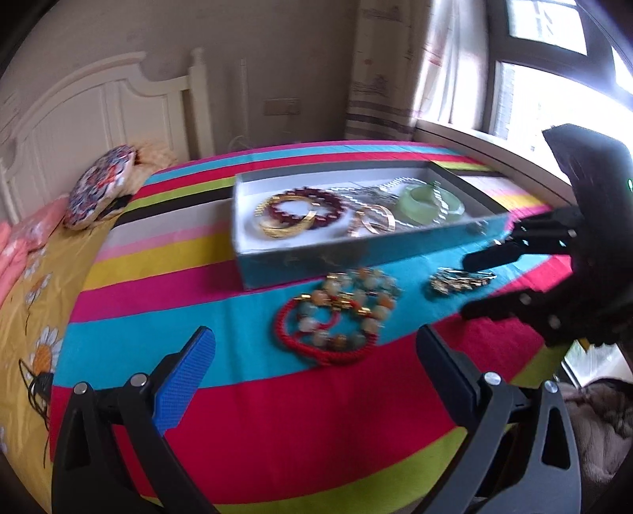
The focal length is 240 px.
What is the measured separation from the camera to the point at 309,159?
0.42 metres

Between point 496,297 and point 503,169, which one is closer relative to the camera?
point 496,297

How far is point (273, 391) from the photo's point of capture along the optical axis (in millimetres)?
117

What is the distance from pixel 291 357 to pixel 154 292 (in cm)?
12.8

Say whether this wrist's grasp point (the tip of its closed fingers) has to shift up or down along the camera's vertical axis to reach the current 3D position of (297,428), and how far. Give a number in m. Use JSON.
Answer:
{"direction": "down", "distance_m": 0.049}

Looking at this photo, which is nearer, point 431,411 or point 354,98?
point 431,411

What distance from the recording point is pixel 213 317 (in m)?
0.15

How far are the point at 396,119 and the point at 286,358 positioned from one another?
2.976 feet

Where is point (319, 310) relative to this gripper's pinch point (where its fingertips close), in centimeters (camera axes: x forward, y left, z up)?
(2.8, -0.3, 0.2)

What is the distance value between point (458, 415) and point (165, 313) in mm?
186

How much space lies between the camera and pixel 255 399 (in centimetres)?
11.3

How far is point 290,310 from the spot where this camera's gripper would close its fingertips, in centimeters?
3.2

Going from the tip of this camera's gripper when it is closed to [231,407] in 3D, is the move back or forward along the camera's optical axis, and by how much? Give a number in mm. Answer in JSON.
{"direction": "back", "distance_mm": 23}

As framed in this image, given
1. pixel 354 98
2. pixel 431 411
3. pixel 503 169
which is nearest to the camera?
pixel 431 411

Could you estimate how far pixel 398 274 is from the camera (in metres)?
0.19

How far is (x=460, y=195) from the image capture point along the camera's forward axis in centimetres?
28.8

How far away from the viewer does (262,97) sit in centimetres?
93.7

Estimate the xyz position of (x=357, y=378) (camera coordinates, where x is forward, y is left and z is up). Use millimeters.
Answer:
(123, -23, -65)

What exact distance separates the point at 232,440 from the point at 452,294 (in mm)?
177

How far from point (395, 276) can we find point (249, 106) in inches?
43.84

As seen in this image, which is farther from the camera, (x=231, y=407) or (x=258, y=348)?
(x=258, y=348)

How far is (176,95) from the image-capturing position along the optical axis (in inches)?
29.91

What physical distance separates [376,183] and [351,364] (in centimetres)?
25.7

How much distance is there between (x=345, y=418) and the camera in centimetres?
10.5

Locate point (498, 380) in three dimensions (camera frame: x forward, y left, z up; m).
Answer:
(0.058, -0.062, -0.041)

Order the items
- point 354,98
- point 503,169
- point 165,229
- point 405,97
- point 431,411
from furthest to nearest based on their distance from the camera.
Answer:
1. point 354,98
2. point 405,97
3. point 503,169
4. point 165,229
5. point 431,411

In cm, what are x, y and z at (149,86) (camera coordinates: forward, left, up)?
(67.6, 73.1, 76.6)
